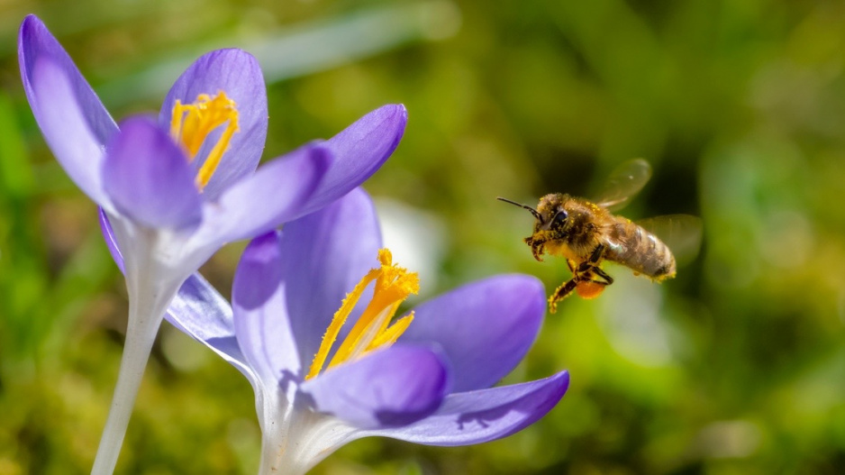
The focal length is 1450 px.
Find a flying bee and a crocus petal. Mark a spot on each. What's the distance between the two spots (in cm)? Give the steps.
Flying bee: at (607, 234), depth: about 14.5 cm
Crocus petal: at (483, 413), depth: about 11.5 cm
Gap across the image: about 2.0 cm
Depth gap = 14.5 - 11.5 = 3.0 cm
Total distance = sqrt(gap across the image^2 + depth gap^2) = sqrt(2.0^2 + 3.0^2) = 3.6 cm
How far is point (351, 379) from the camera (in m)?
0.107
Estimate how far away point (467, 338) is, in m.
0.129
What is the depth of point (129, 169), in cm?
10.4
